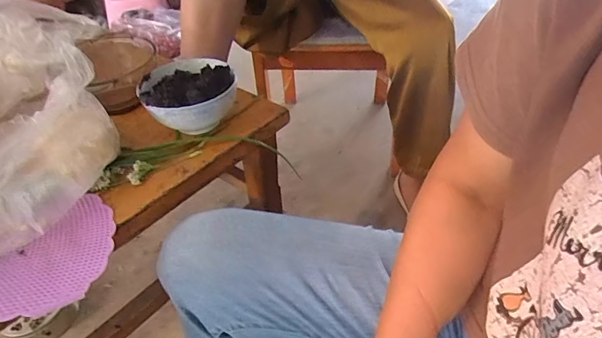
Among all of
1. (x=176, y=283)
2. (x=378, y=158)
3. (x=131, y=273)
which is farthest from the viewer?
(x=378, y=158)

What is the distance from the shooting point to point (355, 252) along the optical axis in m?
0.449

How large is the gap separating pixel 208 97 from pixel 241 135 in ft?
0.245

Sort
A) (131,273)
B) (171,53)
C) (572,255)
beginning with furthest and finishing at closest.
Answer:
(171,53) → (131,273) → (572,255)

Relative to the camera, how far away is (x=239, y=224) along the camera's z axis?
449mm

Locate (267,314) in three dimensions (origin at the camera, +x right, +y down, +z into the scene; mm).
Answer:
(-35, 151, 431)

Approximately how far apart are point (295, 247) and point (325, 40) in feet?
1.936

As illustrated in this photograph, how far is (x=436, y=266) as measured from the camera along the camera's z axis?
372 mm

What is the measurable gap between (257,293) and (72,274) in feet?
0.575

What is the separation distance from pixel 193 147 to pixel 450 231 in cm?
31.8

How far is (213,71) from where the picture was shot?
54.0 centimetres

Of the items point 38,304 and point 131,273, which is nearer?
point 38,304

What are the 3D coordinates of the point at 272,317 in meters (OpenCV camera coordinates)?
(-0.030, 0.154, 0.432)

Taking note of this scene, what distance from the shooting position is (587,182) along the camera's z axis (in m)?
0.208

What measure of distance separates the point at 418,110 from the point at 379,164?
15.10 inches

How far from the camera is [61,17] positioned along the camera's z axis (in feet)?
1.770

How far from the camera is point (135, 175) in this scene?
1.579 ft

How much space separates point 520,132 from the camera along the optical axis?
27.2cm

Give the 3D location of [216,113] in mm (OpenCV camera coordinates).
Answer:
(-104, -69, 517)

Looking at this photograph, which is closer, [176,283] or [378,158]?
[176,283]

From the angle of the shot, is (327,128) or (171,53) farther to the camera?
(171,53)

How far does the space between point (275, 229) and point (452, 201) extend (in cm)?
18.3

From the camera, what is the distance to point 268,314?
432mm
